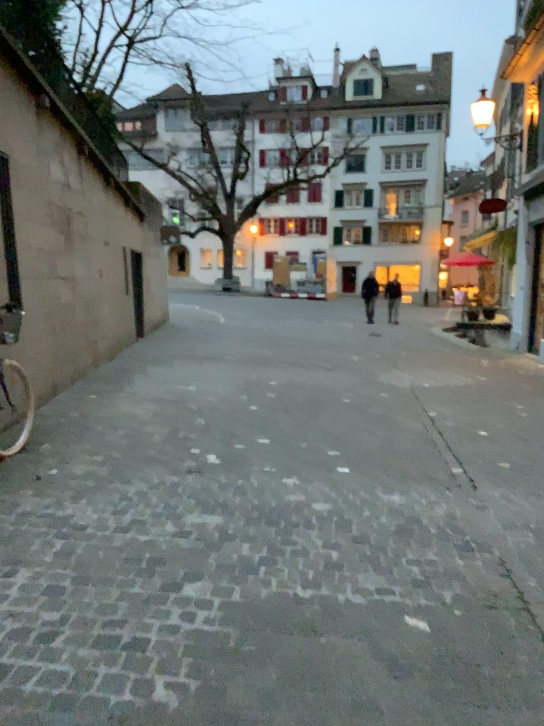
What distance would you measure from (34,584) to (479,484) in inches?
115

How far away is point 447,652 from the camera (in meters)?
2.25

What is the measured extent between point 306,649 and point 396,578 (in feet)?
2.38

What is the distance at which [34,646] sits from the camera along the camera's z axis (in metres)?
2.19

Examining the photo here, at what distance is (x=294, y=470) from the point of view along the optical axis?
14.2ft

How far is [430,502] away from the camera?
3826mm

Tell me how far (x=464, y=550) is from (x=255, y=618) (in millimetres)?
1289

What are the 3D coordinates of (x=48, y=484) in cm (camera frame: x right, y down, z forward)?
(-140, 82, 381)

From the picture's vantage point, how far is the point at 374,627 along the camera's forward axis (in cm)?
240

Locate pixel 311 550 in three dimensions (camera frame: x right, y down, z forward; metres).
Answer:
(0.21, 0.99, 3.07)

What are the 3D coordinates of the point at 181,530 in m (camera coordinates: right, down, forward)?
(-0.48, 0.93, 3.22)

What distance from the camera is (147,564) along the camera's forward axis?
9.24 feet

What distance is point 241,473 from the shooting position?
4207mm

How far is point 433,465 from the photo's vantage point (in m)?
4.57

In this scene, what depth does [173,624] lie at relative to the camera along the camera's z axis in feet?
7.72

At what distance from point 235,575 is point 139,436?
8.02ft
